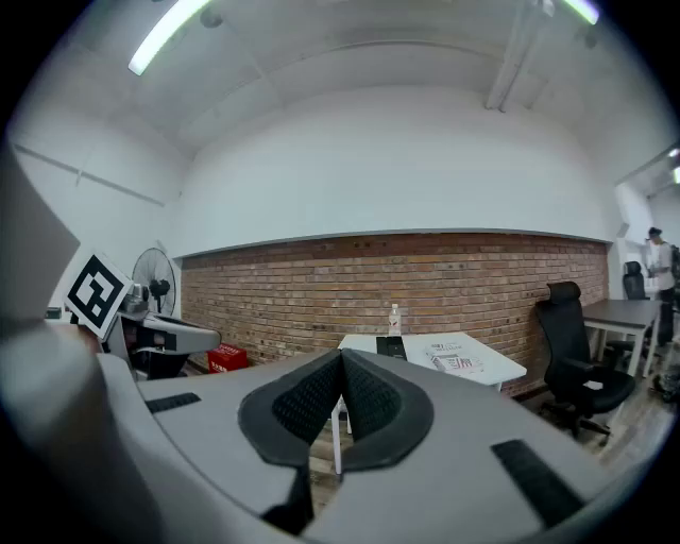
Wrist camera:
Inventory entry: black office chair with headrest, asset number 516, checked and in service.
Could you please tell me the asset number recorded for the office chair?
The office chair's asset number is 516.
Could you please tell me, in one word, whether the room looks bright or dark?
Bright
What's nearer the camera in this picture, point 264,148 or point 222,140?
Point 264,148
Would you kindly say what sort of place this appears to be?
An indoor office or workshop
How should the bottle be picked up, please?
Grip it gently, keeping it upright.
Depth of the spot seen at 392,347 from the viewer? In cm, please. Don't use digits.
Sixty-four centimetres
